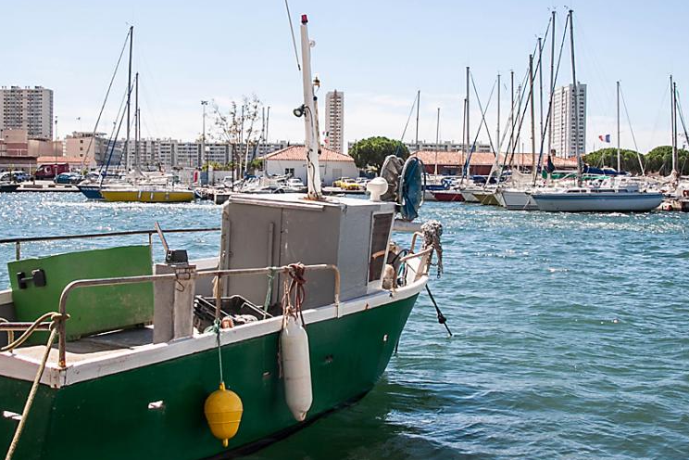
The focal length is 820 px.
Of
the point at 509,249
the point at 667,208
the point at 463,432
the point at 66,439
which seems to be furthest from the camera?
the point at 667,208

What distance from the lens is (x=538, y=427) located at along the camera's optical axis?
32.9ft

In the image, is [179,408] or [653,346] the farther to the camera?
[653,346]

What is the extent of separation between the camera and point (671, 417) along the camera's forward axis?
1053 centimetres

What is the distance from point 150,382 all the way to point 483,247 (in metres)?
29.4

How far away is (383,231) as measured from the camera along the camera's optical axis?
10.3 m

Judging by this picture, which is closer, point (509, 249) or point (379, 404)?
point (379, 404)

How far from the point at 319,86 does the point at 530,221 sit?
4353cm

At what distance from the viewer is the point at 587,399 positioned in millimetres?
11285

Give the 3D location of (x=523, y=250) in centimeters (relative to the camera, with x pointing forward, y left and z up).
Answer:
(3344, -722, -84)

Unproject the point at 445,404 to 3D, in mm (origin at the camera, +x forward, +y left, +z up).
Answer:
(10899, -1330, -2297)

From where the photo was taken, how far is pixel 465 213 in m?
59.2

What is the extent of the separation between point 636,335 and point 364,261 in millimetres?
8283

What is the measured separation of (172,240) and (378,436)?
1354 inches

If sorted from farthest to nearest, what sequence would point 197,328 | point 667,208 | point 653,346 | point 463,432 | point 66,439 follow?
point 667,208
point 653,346
point 463,432
point 197,328
point 66,439

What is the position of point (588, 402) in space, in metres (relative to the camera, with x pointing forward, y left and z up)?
(11.16, -3.26, -2.30)

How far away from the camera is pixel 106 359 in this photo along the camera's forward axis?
589cm

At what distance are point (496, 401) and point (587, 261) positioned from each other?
19325mm

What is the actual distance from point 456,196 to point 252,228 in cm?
6651

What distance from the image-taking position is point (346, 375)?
30.9 ft

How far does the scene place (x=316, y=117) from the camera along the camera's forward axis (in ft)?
32.3

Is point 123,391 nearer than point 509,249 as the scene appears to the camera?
Yes

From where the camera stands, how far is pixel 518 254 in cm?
3186
